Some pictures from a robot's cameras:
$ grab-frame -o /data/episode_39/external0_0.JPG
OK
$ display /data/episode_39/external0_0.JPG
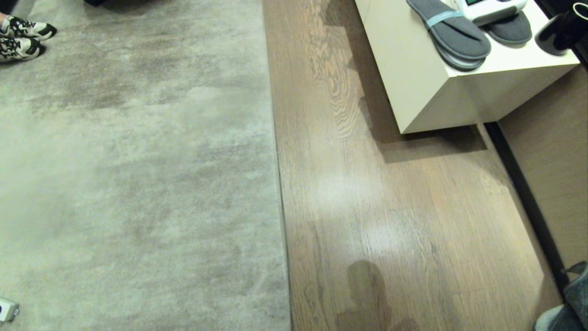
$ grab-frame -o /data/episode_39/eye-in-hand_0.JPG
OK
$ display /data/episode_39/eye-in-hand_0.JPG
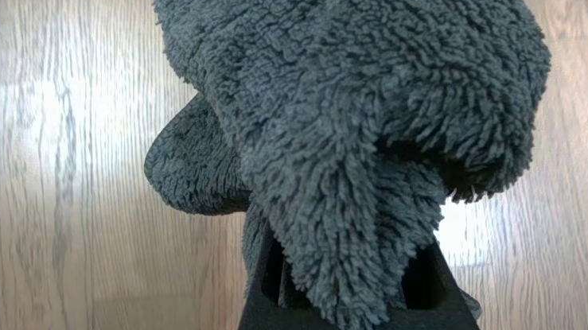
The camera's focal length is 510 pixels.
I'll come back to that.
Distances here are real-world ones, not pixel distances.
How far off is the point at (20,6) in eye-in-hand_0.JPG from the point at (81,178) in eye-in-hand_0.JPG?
27 centimetres
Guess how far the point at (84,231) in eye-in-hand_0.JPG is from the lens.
66 centimetres
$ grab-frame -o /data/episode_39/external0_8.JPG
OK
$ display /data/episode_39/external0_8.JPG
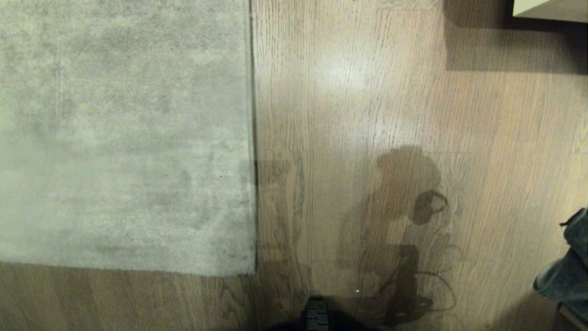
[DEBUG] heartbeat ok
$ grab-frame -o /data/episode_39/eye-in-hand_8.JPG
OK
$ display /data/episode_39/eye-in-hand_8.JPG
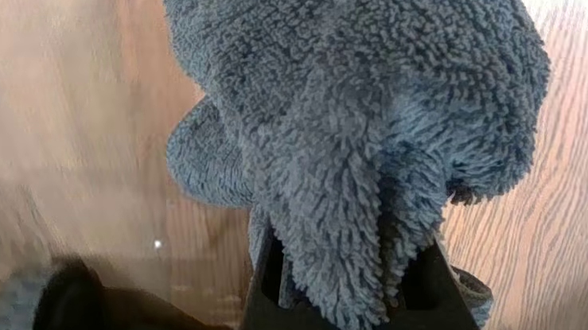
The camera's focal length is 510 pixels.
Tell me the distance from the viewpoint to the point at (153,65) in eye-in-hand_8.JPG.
47 centimetres
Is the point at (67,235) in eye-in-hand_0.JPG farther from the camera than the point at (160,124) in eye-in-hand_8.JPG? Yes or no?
yes
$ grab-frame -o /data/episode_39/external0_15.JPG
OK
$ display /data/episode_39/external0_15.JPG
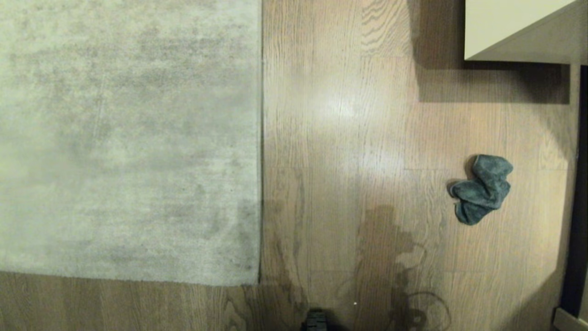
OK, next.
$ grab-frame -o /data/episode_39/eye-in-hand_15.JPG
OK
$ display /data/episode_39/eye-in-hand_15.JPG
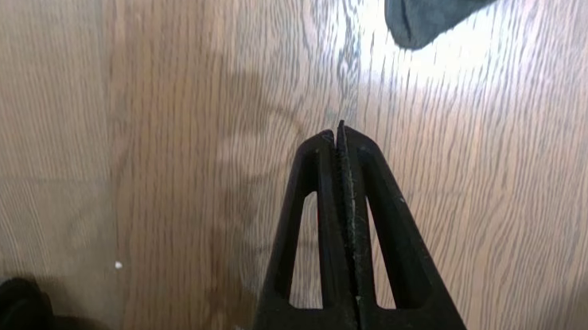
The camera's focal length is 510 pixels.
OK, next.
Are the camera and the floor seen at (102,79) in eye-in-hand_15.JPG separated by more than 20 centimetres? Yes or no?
yes
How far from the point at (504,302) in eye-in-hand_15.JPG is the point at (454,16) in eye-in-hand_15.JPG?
32 centimetres
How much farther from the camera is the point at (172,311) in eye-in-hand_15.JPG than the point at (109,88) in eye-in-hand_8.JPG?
9 centimetres
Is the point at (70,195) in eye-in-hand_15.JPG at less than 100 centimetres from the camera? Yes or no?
yes
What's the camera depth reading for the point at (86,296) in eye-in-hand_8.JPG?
56 centimetres
